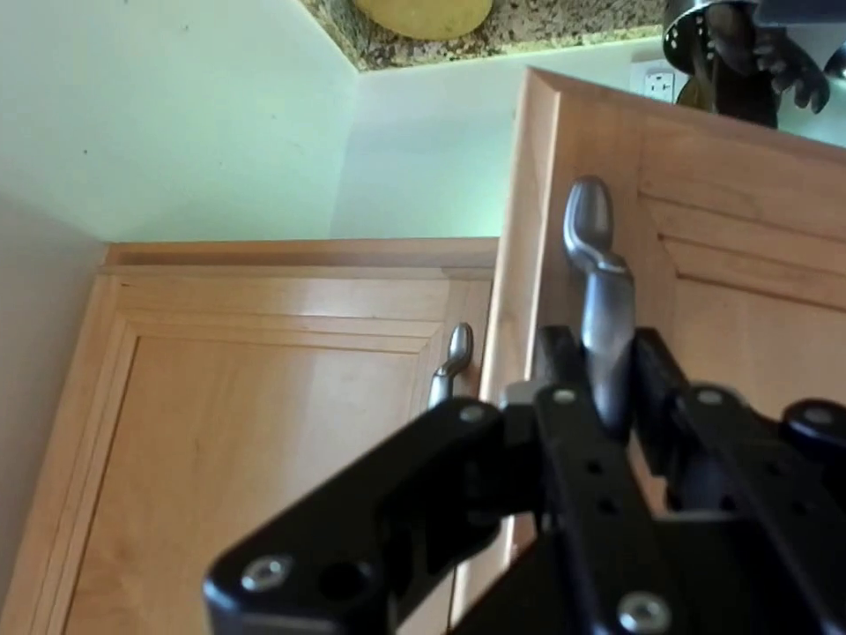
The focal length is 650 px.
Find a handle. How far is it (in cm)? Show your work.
Pixel: (607, 308)
Opposite edges: (582, 314), (634, 305)
Span in the image = √((634 - 582)² + (314 - 305)²) = 53 px
True span ≈ 1.3 cm
Distance = focal length · true span / span in the image = 650 · 1.3 / 53 = 15.9 cm
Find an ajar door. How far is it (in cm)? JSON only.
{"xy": [834, 308], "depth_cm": 20.5}
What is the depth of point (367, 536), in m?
0.09
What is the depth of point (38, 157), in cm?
50.5
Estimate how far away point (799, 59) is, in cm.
55.1
